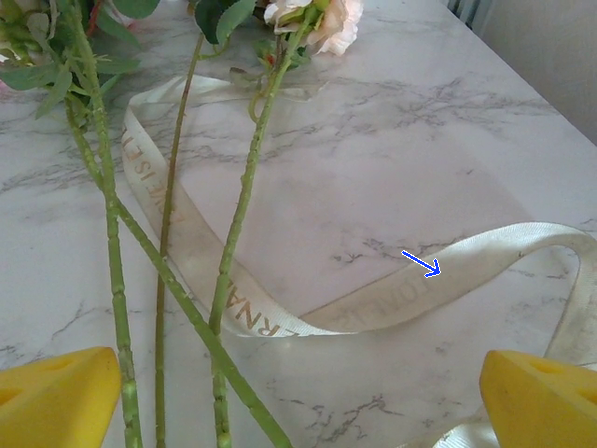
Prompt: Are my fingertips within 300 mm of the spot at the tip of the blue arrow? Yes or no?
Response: yes

